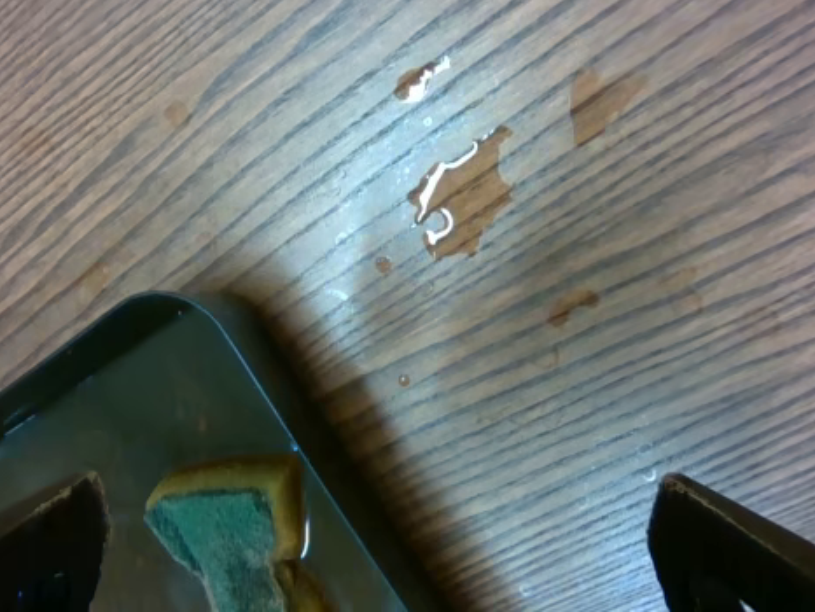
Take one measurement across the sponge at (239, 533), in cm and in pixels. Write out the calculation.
Real size ~ 5.3 cm
Opposite edges: (154, 533), (303, 533)
Size in the image = 303 - 154 = 149 px
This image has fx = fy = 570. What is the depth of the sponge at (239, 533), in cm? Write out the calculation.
Distance = focal length * real size / size in the image = 570 * 5.3 / 149 = 20.3 cm
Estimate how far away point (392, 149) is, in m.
0.19
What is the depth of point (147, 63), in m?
0.20
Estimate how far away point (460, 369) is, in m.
0.20
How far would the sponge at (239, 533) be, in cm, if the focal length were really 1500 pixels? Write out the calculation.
Distance = focal length * real size / size in the image = 1500 * 5.3 / 149 = 53.4 cm
